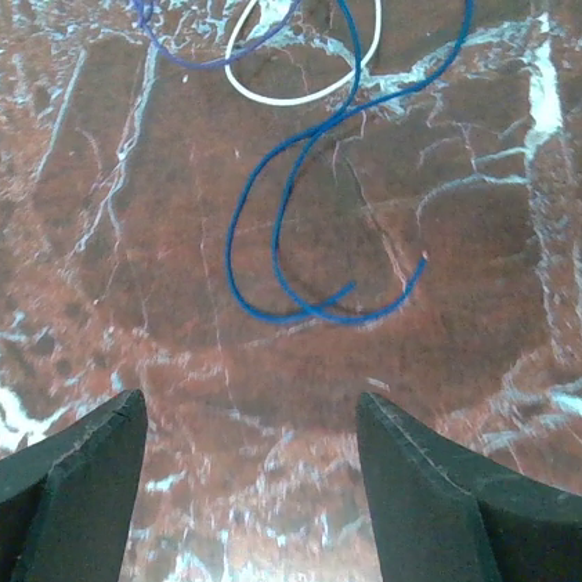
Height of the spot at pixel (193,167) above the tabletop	0.0 cm
